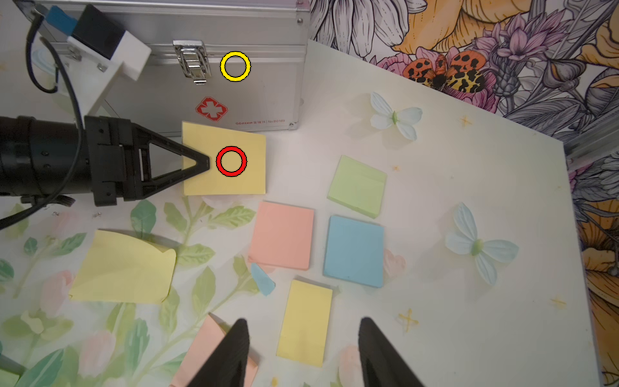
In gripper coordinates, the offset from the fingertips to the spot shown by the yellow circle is 8.0 cm to the left, 10.6 cm up and 21.7 cm forward.
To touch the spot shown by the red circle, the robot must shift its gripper 9.7 cm to the left, 0.6 cm up and 21.1 cm forward.
